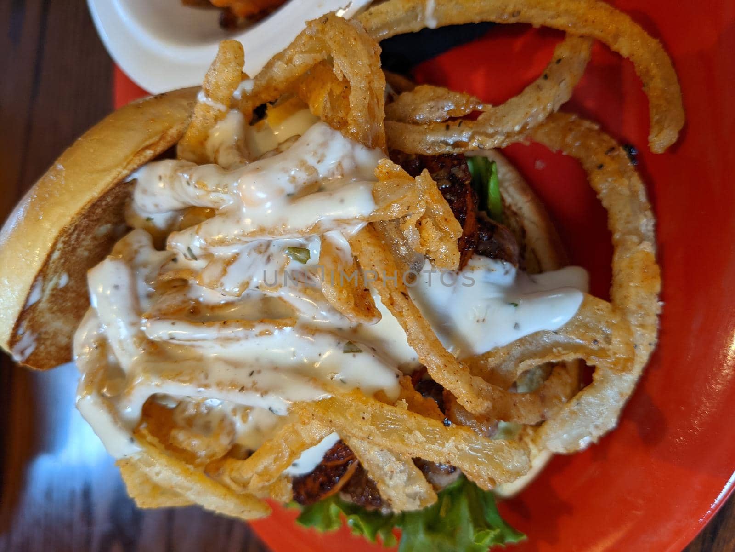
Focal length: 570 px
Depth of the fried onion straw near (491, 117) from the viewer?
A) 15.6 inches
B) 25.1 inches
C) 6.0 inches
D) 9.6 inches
C)
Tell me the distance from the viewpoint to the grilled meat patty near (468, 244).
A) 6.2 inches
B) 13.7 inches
A)
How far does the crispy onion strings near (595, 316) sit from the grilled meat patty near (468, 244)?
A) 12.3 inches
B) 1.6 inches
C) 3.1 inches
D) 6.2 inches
B)
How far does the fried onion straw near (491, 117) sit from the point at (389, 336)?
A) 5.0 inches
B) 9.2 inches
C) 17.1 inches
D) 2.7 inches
D)
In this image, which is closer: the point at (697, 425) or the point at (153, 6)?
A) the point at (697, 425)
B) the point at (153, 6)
A)
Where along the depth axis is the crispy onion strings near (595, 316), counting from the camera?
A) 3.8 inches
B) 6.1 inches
B)
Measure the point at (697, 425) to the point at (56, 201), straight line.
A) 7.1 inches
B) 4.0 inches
A)
